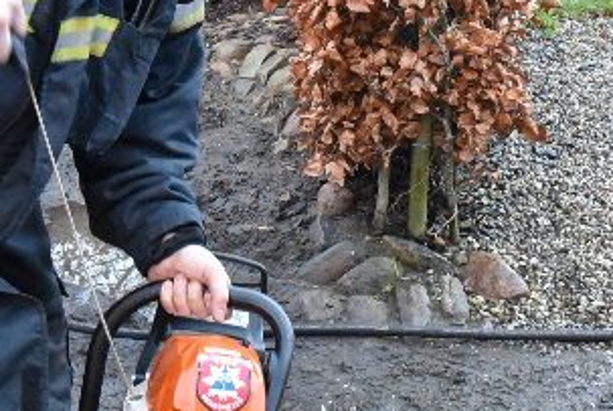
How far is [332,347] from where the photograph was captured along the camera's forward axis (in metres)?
4.02

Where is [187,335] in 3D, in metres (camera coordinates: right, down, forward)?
(-0.20, 0.22, 2.08)

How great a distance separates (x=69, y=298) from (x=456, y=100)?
154cm

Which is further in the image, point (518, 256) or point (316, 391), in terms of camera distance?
point (518, 256)

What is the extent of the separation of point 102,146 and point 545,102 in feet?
14.6

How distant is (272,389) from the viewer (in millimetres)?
2037

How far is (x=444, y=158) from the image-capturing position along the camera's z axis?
14.8 ft

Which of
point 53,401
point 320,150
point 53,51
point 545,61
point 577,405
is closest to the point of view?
point 53,51

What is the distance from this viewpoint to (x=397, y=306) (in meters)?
4.21

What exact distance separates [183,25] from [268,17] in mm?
5294

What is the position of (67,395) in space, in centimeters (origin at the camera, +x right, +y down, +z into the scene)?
(-45, 36, 231)

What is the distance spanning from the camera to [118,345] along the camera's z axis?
4.03m

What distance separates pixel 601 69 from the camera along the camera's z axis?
6.85 metres

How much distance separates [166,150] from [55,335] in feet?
1.30

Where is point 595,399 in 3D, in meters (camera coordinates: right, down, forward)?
(0.89, 0.59, 3.77)

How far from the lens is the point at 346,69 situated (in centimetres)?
430

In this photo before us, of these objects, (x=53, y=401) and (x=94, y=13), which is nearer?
(x=94, y=13)

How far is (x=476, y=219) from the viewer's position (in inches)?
188

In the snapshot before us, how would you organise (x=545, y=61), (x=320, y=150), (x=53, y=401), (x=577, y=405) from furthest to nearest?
(x=545, y=61) → (x=320, y=150) → (x=577, y=405) → (x=53, y=401)

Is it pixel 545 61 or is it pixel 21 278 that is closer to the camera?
pixel 21 278

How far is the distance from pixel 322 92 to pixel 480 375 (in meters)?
1.17

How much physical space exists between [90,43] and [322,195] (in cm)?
296

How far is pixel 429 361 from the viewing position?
3962 millimetres
